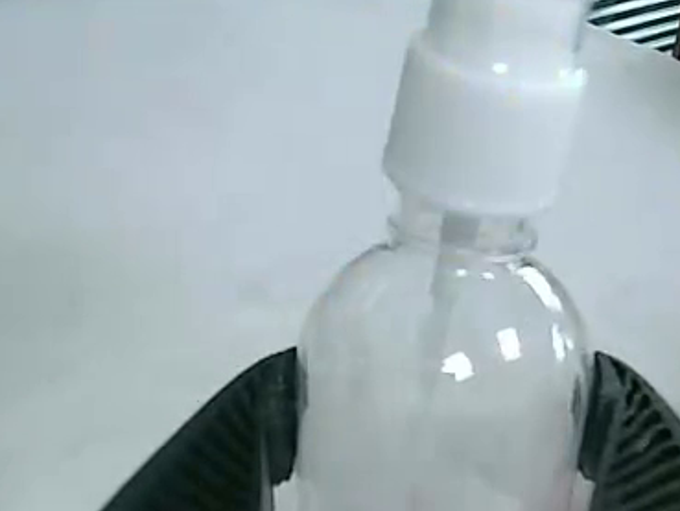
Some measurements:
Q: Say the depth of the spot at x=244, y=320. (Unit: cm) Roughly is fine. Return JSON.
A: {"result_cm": 32}
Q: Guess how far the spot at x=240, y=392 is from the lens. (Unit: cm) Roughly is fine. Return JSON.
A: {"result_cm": 12}
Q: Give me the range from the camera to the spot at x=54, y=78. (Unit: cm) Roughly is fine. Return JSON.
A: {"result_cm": 49}
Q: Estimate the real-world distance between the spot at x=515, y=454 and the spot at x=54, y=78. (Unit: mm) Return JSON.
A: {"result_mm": 430}
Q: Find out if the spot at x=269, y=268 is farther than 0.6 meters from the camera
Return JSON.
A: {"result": false}
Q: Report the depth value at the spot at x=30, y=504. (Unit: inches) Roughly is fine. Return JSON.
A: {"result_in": 10}
